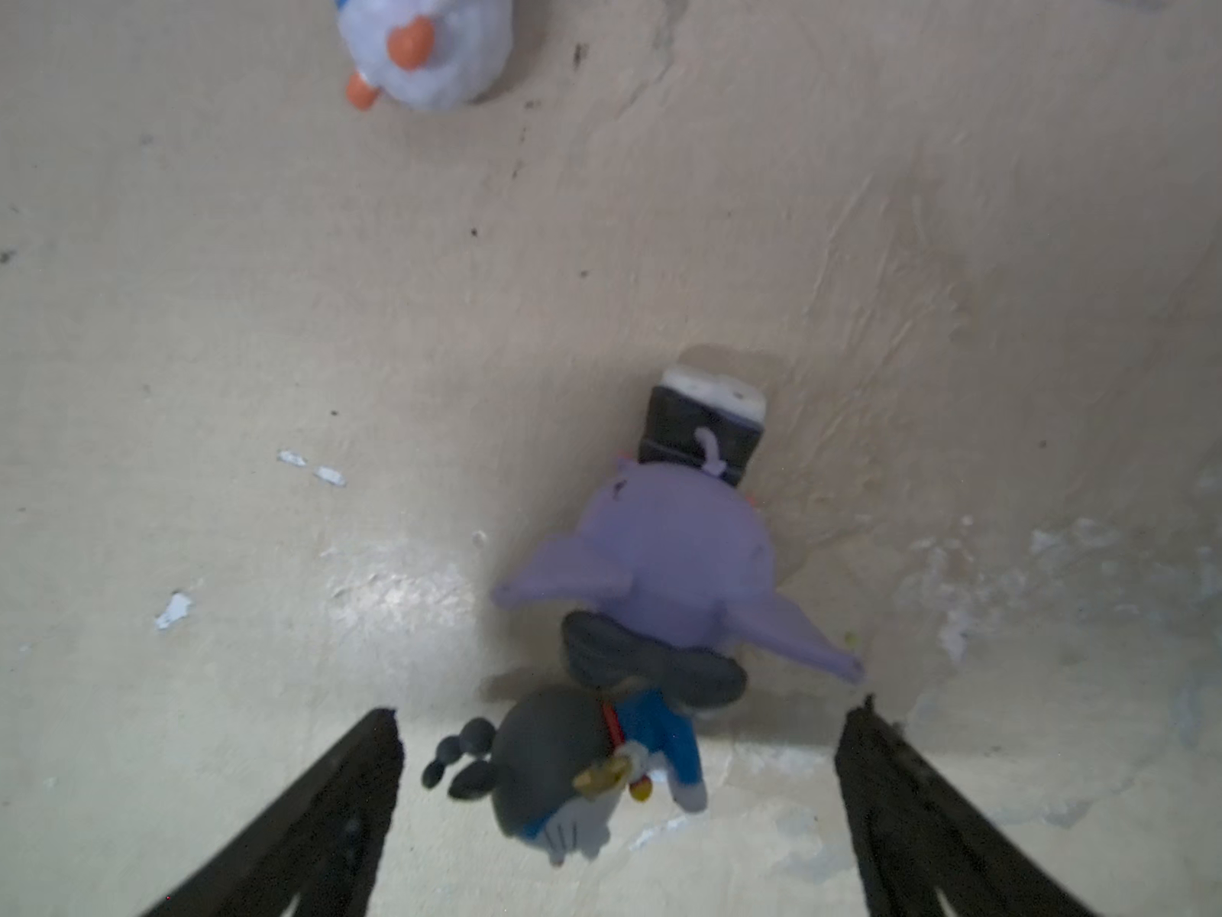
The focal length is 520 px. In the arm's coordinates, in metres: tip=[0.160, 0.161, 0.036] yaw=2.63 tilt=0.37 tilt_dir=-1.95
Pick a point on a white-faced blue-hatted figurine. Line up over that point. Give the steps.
White-faced blue-hatted figurine: pixel (577, 746)
Where the gripper would land: (616, 745)
Gap right in the image ≈ -0.008 m
Gap up in the image ≈ -0.004 m
Image right, in the arm's axes = (cos(yaw), sin(yaw)) = (cos(2.63), sin(2.63)) = (-0.872, 0.490)
Image up, in the arm's axes = (-sin(yaw), cos(yaw)) = (-0.490, -0.872)
Move = gap right * image right + gap up * image up = -0.008 * (-0.872, 0.490) + (-0.004) * (-0.490, -0.872) = (0.009, 0.000) m
Target = tip + move = (0.160, 0.161) + (0.009, 0.000) = (0.169, 0.161) m
Length of the move = sqrt(0.009^2 + 0.000^2) = 0.009 m
Lined up already (within 0.02 m)? 0.009 < 0.02, so yes
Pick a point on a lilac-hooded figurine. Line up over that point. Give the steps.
Lilac-hooded figurine: pixel (663, 558)
Where the gripper would land: (616, 745)
Gap right in the image ≈ 0.008 m
Gap up in the image ≈ 0.035 m
Image right, in the arm's axes = (cos(yaw), sin(yaw)) = (cos(2.63), sin(2.63)) = (-0.872, 0.490)
Image up, in the arm's axes = (-sin(yaw), cos(yaw)) = (-0.490, -0.872)
Move = gap right * image right + gap up * image up = 0.008 * (-0.872, 0.490) + 0.035 * (-0.490, -0.872) = (-0.024, -0.027) m
Target = tip + move = (0.160, 0.161) + (-0.024, -0.027) = (0.136, 0.134) m
Length of the move = sqrt((-0.024)^2 + (-0.027)^2) = 0.036 m
Lined up already (within 0.02 m)? 0.036 >= 0.02, so no
